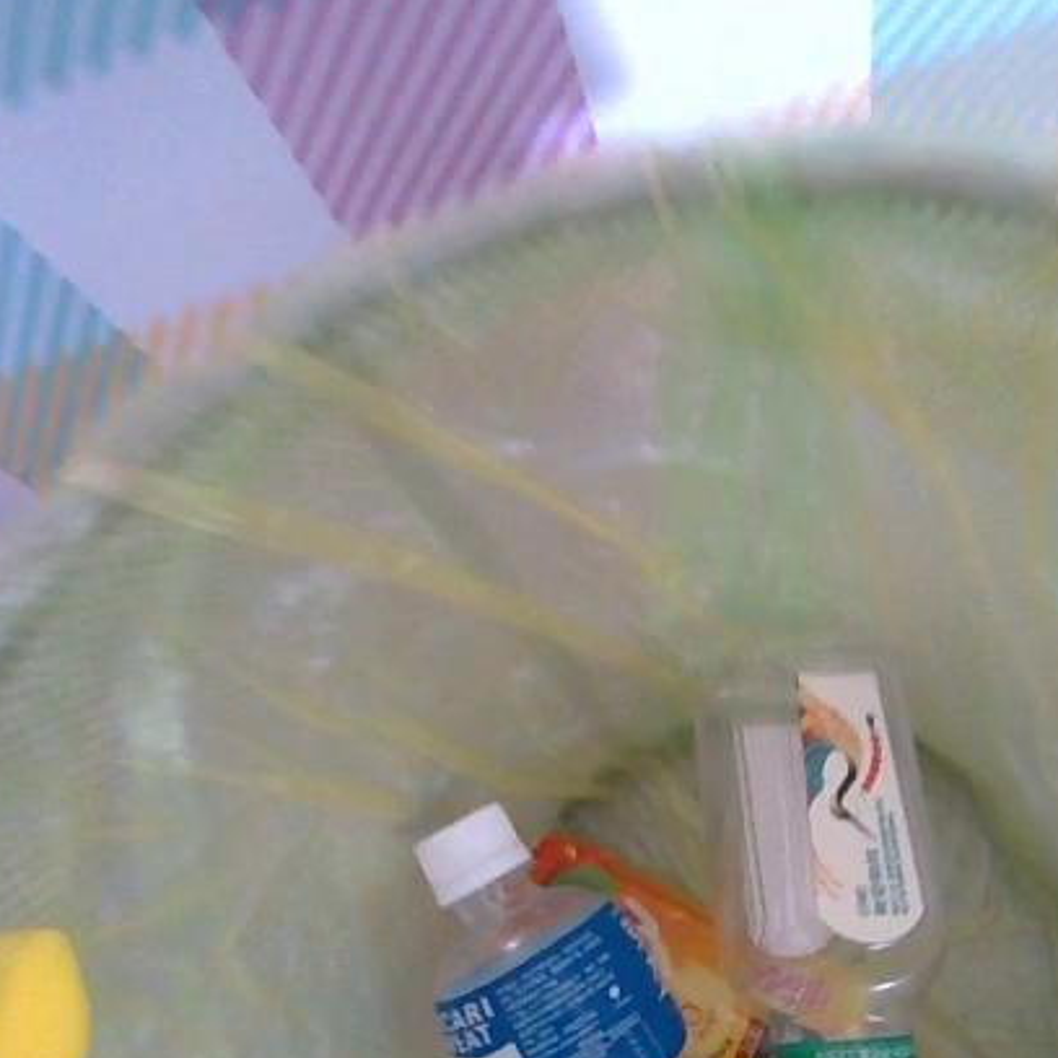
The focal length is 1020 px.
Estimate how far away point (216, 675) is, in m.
0.207
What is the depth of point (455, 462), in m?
0.216
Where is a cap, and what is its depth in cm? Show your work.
Position in the image: (475, 851)
Endpoints: (427, 877), (515, 828)
Size in the image = sqrt((515 - 427)^2 + (877 - 828)^2) = 101 px
Actual size: about 3.0 cm
Depth = focal length * actual size / size in the image = 1020 * 3.0 / 101 = 30.3 cm
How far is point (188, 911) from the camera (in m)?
0.214
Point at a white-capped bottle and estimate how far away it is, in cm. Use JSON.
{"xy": [561, 1022], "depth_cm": 27.8}
